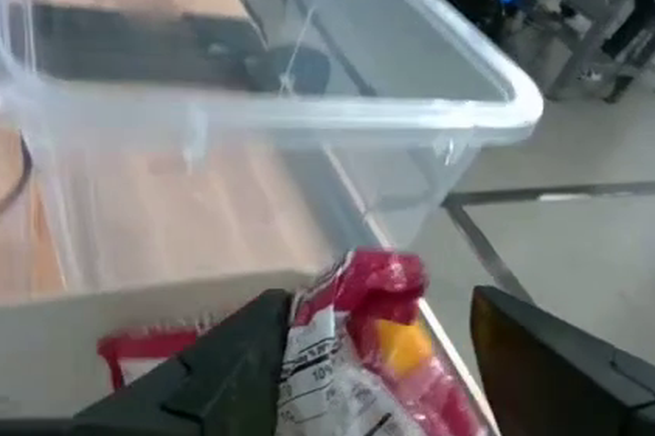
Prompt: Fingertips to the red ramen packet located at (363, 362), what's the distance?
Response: About 1.2 centimetres.

